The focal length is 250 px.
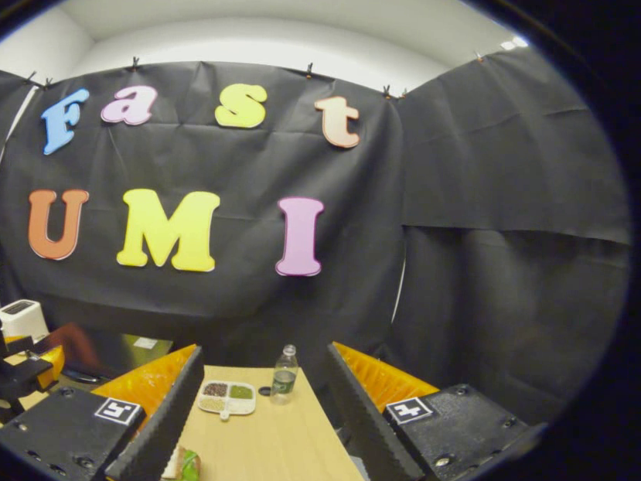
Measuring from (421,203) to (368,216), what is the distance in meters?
0.210

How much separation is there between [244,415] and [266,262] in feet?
1.761

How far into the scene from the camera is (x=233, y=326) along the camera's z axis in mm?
753

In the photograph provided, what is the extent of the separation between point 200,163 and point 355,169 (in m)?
0.544

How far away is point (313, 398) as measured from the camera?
57.7cm

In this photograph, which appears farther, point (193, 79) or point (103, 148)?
point (193, 79)

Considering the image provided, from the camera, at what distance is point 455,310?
2.184 ft

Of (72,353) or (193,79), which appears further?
(193,79)

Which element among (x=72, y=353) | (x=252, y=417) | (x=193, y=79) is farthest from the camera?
(x=193, y=79)

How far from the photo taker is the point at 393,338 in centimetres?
89.2

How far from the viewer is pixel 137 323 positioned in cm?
62.8

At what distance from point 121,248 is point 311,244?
0.645 metres

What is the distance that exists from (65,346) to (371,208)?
1067mm

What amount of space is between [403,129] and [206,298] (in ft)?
3.592

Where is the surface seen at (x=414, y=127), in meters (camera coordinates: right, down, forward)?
(0.421, -0.518, 0.881)

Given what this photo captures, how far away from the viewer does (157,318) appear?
2.162ft

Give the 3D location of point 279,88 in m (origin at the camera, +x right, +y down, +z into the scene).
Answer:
(-0.117, -0.694, 0.815)

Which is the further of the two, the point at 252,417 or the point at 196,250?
the point at 196,250

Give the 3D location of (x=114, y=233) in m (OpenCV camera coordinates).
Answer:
(-0.654, -0.034, 0.599)

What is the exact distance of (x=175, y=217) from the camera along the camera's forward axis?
698 mm

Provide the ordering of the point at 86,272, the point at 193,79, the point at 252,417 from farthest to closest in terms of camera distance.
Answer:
the point at 193,79 → the point at 86,272 → the point at 252,417

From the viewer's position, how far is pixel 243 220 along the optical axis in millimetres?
772

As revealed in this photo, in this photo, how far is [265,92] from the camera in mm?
794
